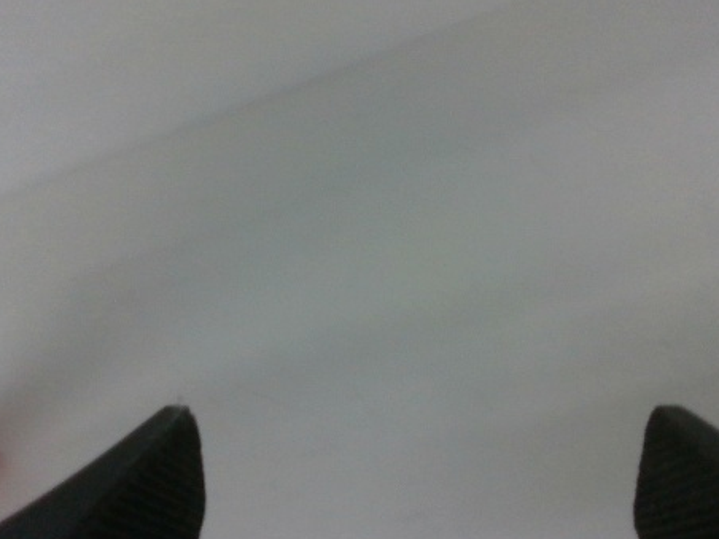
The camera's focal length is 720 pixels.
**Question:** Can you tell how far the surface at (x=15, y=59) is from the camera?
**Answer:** Relative to the camera, the surface at (x=15, y=59) sits at a depth of 57.1 centimeters.

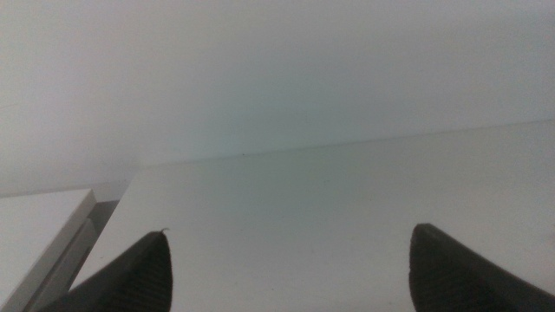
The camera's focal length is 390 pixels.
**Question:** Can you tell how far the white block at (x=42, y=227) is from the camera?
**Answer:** Relative to the camera, the white block at (x=42, y=227) sits at a depth of 49.8 centimeters.

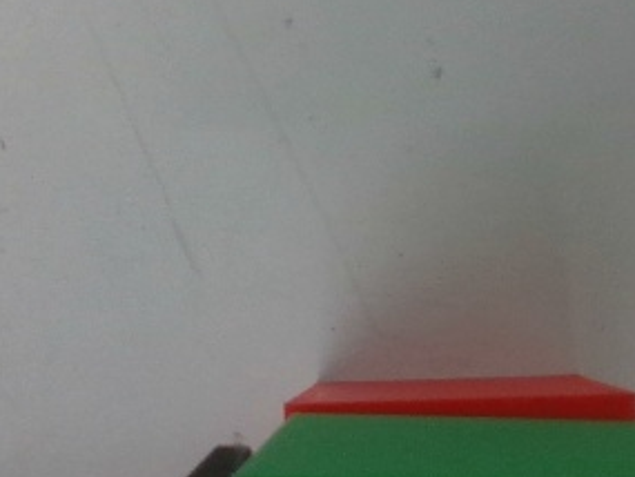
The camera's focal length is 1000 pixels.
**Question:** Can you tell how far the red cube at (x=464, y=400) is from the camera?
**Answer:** Relative to the camera, the red cube at (x=464, y=400) sits at a depth of 16.4 centimeters.

